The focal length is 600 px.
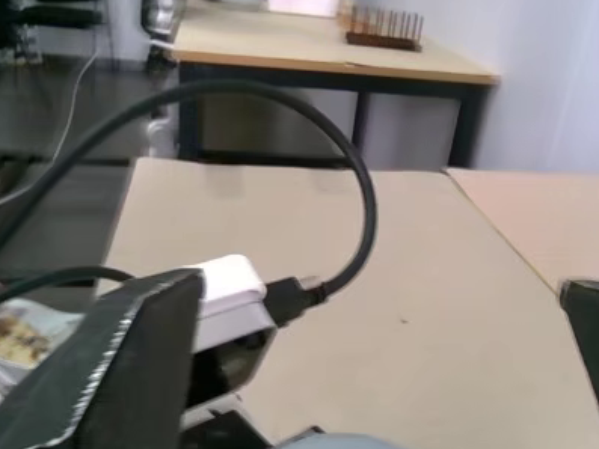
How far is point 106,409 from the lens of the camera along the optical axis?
0.065m

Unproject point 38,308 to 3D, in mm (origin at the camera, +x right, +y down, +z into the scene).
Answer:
(-118, 38, 275)

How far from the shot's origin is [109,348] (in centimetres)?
7.0

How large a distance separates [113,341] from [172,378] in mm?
18

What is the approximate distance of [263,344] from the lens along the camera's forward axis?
21.2 cm

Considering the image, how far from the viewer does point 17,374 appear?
0.238 metres

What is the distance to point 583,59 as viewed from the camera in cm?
105.2

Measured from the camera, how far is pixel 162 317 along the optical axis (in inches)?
3.26

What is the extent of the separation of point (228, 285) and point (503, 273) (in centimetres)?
42.2

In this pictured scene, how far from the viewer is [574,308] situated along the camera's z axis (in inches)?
3.81

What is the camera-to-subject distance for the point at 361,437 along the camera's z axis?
145 mm

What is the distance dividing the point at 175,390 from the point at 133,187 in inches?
23.17

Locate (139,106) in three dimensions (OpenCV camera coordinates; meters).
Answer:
(-0.055, -0.041, 0.209)

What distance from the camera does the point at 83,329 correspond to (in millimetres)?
74

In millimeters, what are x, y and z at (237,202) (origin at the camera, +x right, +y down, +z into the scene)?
(-65, -23, 641)

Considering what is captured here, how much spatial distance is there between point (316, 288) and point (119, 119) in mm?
87
